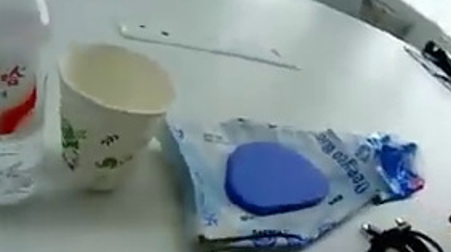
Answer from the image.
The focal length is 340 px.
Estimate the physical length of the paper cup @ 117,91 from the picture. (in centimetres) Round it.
I'd say 9 centimetres.
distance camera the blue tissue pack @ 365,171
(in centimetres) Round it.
About 32 centimetres from the camera.
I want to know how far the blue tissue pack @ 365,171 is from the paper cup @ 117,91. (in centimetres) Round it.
27 centimetres
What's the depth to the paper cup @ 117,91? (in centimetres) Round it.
It's 21 centimetres away.
